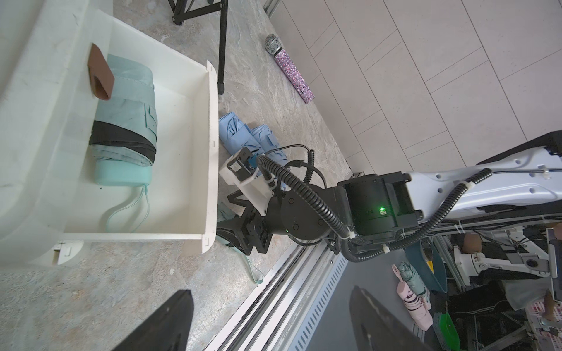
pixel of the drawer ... (210, 121)
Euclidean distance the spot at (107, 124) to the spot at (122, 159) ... 38 millimeters
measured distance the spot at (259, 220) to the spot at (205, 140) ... 135 millimeters
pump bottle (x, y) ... no pump bottle in view
